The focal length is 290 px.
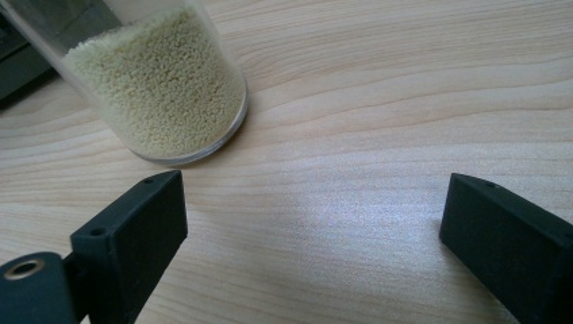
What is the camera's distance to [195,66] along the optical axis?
0.114 metres

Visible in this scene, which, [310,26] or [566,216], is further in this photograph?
[310,26]

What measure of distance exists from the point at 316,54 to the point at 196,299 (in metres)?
0.140

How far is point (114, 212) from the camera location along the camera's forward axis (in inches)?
2.55

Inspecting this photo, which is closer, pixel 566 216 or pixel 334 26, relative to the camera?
pixel 566 216

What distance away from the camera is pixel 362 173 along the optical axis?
0.398 ft

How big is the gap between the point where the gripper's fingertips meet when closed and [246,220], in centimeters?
3.2

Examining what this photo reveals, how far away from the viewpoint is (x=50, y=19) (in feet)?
0.284

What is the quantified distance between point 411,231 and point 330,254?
3.0 cm

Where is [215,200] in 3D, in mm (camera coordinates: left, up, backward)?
(31, -17, -131)

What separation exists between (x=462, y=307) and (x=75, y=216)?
6.68 inches

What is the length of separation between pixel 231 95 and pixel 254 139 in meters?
0.025

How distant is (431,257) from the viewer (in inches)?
3.85

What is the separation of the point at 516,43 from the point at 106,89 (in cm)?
18.2

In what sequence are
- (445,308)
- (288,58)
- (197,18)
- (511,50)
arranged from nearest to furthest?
1. (445,308)
2. (197,18)
3. (511,50)
4. (288,58)

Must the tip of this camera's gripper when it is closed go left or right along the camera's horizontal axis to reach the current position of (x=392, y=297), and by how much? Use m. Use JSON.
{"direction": "right", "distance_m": 0.025}

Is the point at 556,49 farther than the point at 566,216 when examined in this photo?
Yes

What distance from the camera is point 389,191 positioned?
4.50 inches

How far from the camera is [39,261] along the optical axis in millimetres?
54

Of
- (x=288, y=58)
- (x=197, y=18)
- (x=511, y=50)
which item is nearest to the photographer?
(x=197, y=18)

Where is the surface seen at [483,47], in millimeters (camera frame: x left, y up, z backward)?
(-97, 56, -144)

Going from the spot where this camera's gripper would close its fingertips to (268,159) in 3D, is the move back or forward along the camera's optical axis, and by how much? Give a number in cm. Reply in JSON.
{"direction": "forward", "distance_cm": 2.4}

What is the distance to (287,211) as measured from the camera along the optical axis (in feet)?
0.393

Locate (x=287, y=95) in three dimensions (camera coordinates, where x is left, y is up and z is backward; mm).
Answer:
(-1, 36, -158)

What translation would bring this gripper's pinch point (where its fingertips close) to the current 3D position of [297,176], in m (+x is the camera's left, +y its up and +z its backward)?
(0.004, 0.000, -0.016)

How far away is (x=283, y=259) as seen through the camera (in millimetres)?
109
